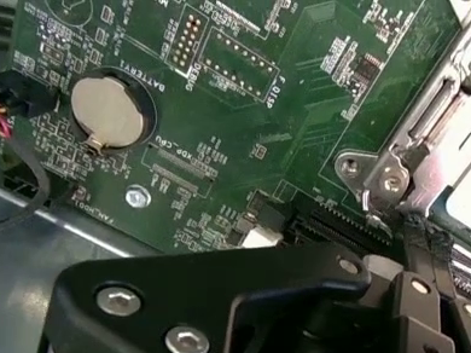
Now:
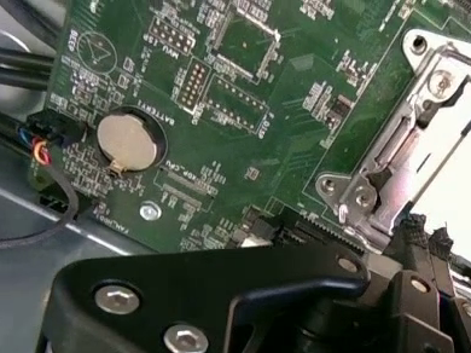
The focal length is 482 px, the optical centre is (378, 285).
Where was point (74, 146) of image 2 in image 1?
[45, 118]
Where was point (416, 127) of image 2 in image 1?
[460, 93]
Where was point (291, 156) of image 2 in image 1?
[306, 130]
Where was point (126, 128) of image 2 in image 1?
[106, 94]
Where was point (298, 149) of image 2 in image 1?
[315, 121]
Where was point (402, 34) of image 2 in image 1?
out of view
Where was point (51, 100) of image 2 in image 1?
[15, 60]
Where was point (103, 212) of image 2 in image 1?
[83, 198]
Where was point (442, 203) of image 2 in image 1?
out of view
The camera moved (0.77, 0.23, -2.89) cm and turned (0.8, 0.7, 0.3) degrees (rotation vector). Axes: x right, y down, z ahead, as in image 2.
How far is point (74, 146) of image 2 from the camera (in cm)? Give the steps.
In image 1: (45, 118)
Lens distortion: too large to triangulate
Estimated depth ≈ 16.9 cm
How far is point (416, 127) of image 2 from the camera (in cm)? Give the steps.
In image 1: (460, 93)
Lens distortion: small
Corrected for the turn = (460, 93) rotated by (-0.8, -0.7, -0.3) degrees = (453, 101)
Shift in x = 453 − 416 = 37 px
Pixels from centre = 453 − 378 = 75 px
Depth = (focal length × move right − pixels from centre × move ahead) ÷ shift = (482 × 0.77 − 75 × (-2.89)) ÷ 37 = (371.14 − (-216.75)) ÷ 37 = 587.89 ÷ 37 = 15.9 cm
